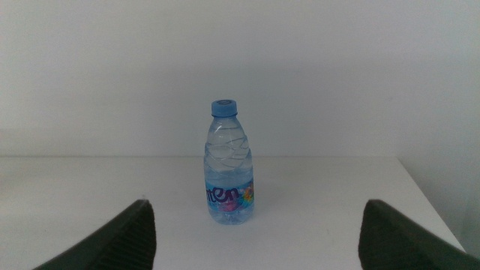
<question>how far to the bottle from the fingertips
Reply in plain English.</question>
<answer>Measured from the fingertips, the bottle is 30.7 centimetres away.</answer>
